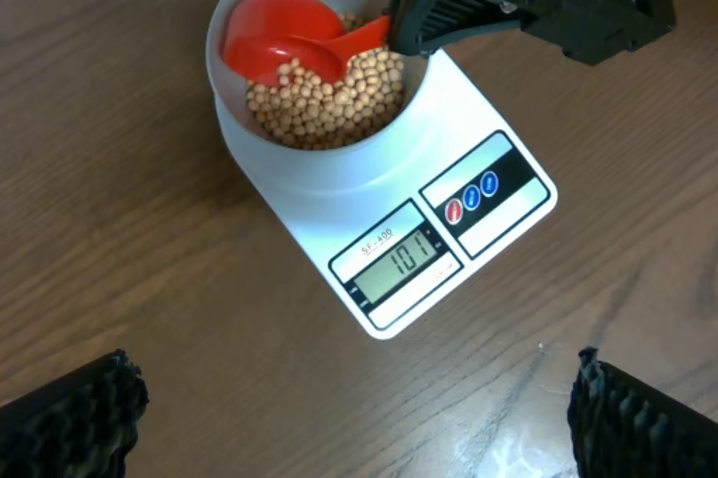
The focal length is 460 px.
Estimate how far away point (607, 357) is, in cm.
28.9
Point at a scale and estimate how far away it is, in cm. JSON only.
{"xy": [401, 205], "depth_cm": 28.7}
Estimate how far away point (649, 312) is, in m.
0.292
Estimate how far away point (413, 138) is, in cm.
28.3
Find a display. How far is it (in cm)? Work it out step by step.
Position in the image: (401, 262)
Edges: (363, 292), (427, 242)
Span in the image = √((427 - 363)² + (292 - 242)²) = 81 px
Real span ≈ 5.0 cm
Distance = focal length × real span / span in the image = 460 × 5.0 / 81 = 28.4 cm
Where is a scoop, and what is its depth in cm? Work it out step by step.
Position in the image: (286, 27)
Edges: (229, 25), (350, 56)
Span in the image = √((350 - 229)² + (56 - 25)²) = 125 px
Real span ≈ 6.5 cm
Distance = focal length × real span / span in the image = 460 × 6.5 / 125 = 23.9 cm
